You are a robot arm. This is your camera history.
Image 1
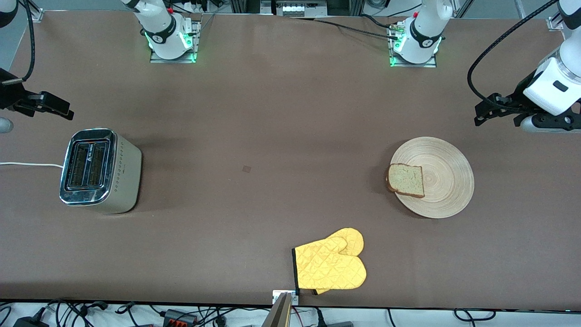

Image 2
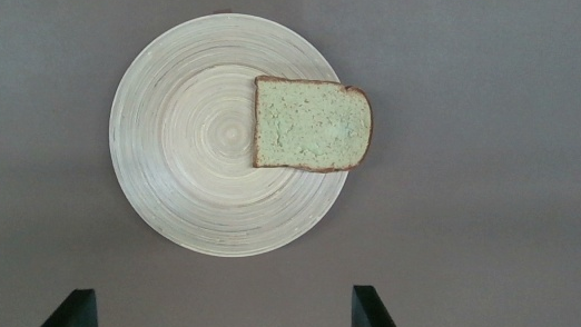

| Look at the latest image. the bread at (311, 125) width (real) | 0.141 m. |
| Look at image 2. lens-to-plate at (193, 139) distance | 0.561 m. |
